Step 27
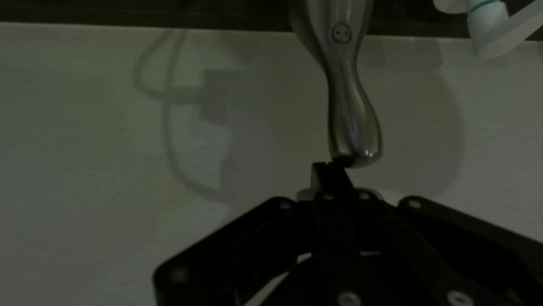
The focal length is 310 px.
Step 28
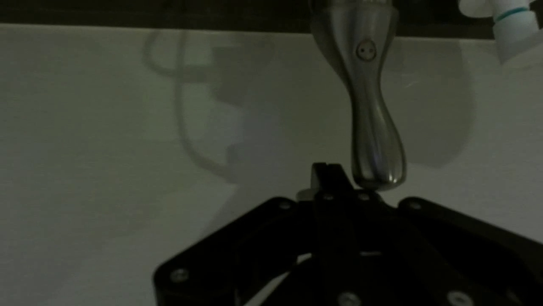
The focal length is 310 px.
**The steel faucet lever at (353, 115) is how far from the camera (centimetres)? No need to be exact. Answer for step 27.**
Approximately 14 cm.

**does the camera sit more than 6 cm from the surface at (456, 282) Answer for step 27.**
Yes

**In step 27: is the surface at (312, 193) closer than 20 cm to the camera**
Yes

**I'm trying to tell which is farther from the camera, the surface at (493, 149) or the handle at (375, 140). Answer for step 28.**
The surface at (493, 149) is the more distant one.

